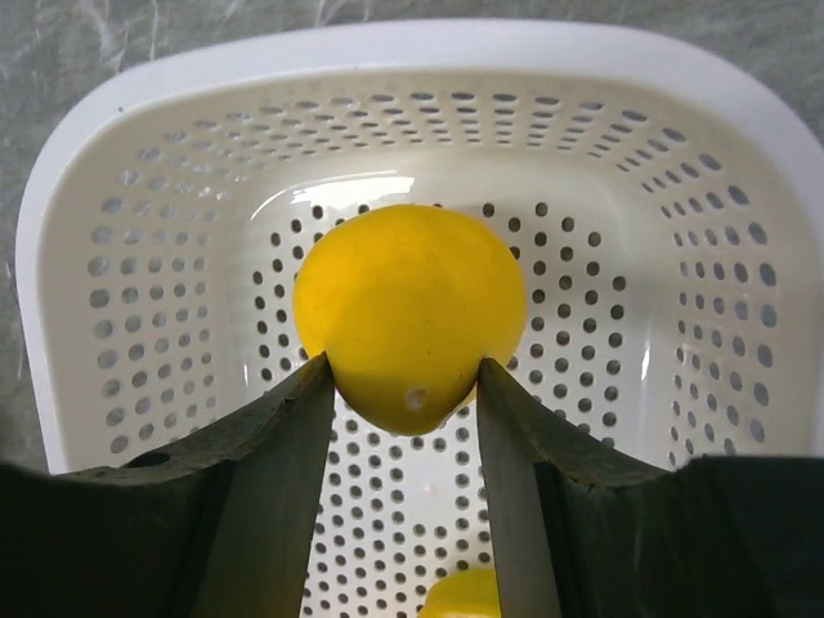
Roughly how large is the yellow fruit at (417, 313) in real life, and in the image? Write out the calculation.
Actual size ≈ 6.2 cm
Opposite edges: (341, 224), (474, 380)
Size in pixels = √((474 - 341)² + (380 - 224)²) = 205 px
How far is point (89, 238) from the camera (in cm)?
17.0
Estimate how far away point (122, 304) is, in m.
0.189
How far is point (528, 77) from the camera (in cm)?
12.1
